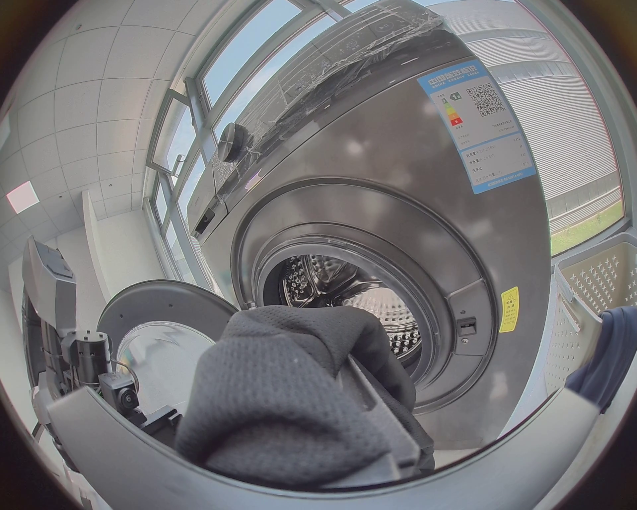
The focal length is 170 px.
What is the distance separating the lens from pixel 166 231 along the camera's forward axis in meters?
2.850

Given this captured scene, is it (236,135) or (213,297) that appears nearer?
(236,135)

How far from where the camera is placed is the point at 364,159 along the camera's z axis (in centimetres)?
14.4

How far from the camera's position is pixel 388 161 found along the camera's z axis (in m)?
0.134

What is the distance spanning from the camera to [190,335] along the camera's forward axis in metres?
0.284

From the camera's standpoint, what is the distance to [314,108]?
142 millimetres

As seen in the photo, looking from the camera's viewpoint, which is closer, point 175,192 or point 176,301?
point 176,301

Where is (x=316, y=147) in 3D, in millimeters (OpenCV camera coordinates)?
(-2, -111, 160)

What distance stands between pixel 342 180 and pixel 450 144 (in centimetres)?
10.3

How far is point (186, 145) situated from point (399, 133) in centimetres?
251.3

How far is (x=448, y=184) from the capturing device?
115mm

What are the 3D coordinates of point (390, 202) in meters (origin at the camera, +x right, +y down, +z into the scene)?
(0.067, -0.049, 0.149)

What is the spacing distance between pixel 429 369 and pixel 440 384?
4.2 centimetres

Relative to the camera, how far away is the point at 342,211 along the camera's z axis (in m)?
0.180

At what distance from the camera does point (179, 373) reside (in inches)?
9.14

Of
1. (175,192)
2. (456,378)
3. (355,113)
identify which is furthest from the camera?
(175,192)

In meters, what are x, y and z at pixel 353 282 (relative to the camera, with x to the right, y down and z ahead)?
(0.114, 0.092, 0.558)

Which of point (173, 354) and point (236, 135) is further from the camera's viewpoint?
point (173, 354)

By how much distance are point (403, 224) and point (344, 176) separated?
0.242 feet

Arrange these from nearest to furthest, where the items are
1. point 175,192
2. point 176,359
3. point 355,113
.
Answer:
point 355,113 → point 176,359 → point 175,192

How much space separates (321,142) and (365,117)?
4.9 centimetres

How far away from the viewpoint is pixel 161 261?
2.880 m

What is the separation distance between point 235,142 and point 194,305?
31.1 centimetres
